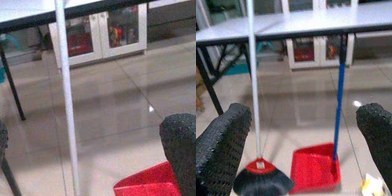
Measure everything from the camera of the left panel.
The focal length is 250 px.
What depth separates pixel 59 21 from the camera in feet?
1.92

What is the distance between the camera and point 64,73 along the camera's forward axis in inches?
24.73

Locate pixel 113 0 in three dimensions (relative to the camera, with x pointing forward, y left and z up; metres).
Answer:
(0.634, -0.038, 0.244)

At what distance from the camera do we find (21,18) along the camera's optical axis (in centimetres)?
60.3

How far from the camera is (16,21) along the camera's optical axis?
605mm

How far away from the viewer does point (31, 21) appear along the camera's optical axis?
61.4cm

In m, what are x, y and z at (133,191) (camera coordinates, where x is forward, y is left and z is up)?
(0.937, -0.134, -0.356)

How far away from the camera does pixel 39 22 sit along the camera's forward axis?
63.2cm

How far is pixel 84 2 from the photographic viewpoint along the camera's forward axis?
2.093 feet

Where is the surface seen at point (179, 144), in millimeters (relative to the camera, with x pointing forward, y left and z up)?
(90, -29, -17)

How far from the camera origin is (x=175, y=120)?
0.317 ft

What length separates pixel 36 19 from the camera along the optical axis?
0.61 metres
